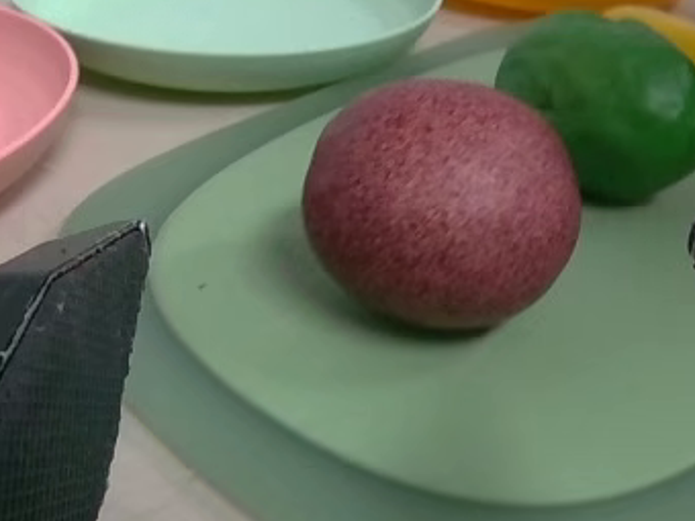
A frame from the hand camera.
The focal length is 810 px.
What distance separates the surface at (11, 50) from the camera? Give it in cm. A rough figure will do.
29 centimeters
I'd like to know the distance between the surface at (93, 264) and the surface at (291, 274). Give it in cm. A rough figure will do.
13 centimeters
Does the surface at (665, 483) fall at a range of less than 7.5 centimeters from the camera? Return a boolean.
False
